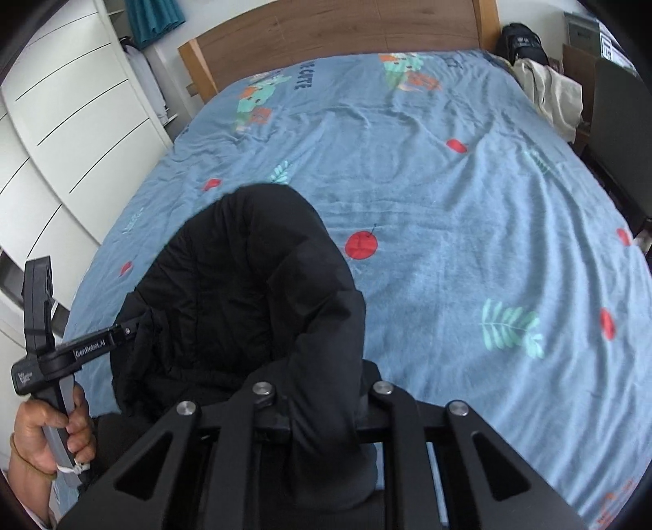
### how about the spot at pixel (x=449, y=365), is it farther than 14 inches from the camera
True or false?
False.

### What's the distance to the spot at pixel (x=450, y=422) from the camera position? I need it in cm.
5.8 centimetres.

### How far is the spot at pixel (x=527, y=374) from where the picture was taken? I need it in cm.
17.2 centimetres.

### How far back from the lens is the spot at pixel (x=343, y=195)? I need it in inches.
14.8 inches.

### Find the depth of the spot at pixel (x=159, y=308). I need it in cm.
20.9 centimetres.

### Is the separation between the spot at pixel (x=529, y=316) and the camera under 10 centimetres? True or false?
False.

